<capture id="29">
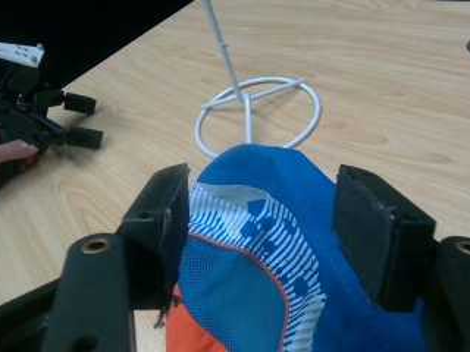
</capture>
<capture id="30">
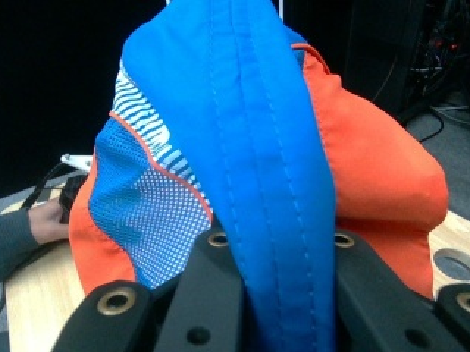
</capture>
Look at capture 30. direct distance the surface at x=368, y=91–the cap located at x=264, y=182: 187.0 centimetres
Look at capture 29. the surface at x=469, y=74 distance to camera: 30.5 centimetres
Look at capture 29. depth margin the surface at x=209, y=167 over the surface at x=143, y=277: 13.5 centimetres
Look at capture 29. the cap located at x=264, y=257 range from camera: 20.0 centimetres
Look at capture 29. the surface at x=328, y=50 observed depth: 39.9 centimetres
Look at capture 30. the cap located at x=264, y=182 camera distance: 6.8 centimetres
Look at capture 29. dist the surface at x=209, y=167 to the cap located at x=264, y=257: 6.7 centimetres
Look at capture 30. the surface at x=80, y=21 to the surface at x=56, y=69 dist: 19.6 centimetres
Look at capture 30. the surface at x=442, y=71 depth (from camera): 183.2 centimetres
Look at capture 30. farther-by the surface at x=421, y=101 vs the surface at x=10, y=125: 69.1 centimetres
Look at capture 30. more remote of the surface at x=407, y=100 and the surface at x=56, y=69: the surface at x=407, y=100
